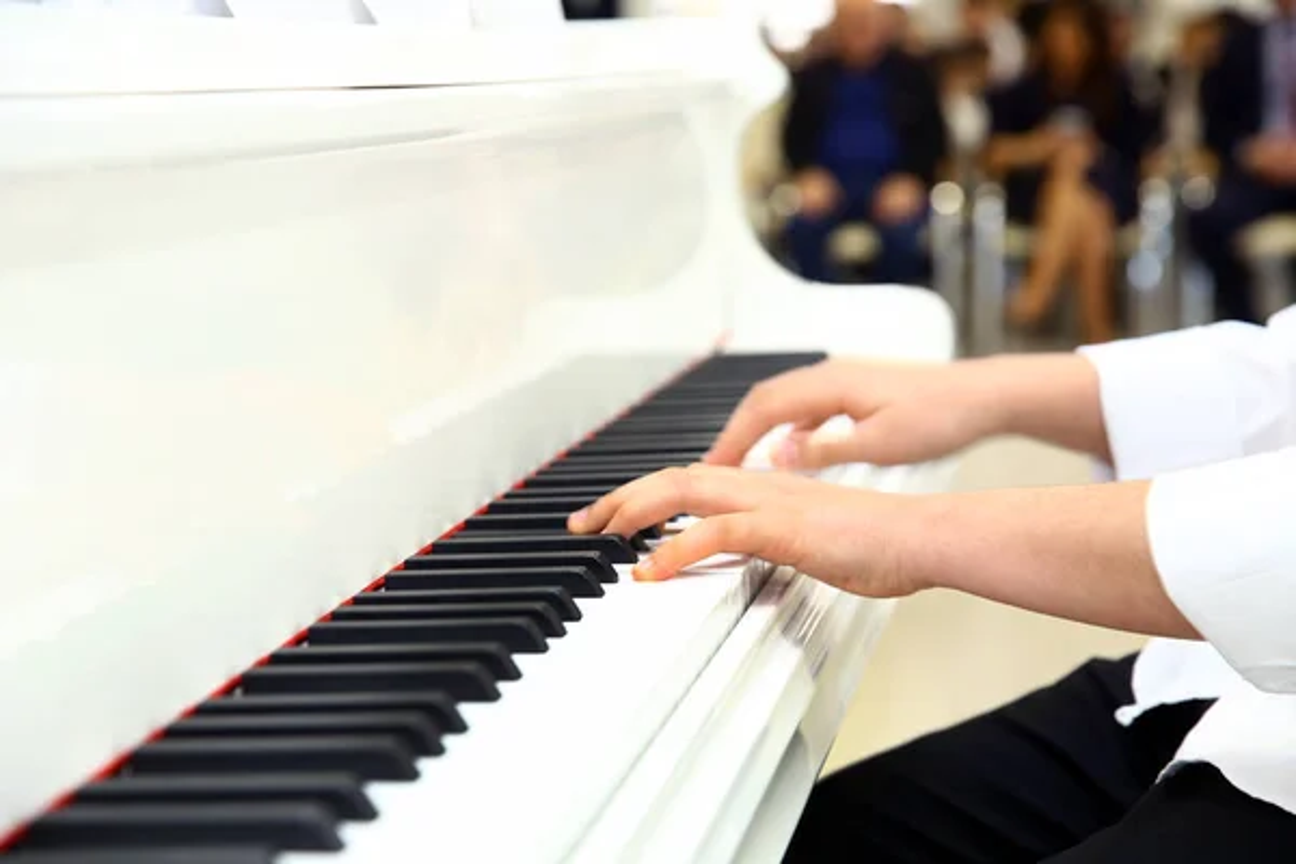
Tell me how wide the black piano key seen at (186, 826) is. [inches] The true width of the black piano key seen at (186, 826) is 0.5 inches.
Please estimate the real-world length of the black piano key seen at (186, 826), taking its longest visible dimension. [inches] The longest measurement of the black piano key seen at (186, 826) is around 3.5 inches.
